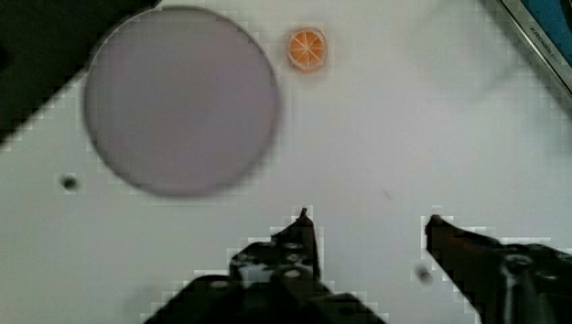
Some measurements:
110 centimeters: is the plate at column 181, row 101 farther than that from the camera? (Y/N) N
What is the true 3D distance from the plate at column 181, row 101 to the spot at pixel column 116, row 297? 26 centimeters
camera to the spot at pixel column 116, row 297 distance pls 53 centimeters
